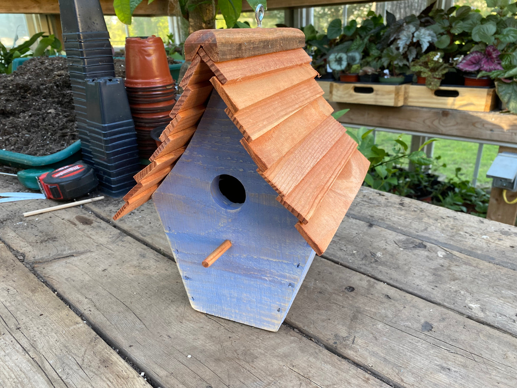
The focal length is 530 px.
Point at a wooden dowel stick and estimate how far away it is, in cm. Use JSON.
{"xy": [61, 207], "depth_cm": 69.1}
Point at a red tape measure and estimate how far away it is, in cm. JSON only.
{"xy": [68, 182], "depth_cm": 69.4}
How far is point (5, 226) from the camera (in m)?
0.645
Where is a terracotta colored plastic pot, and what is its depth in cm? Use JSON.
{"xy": [146, 62], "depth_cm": 72.7}
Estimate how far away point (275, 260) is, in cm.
47.0
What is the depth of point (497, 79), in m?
0.940
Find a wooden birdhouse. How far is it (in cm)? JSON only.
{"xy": [250, 173], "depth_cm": 44.7}
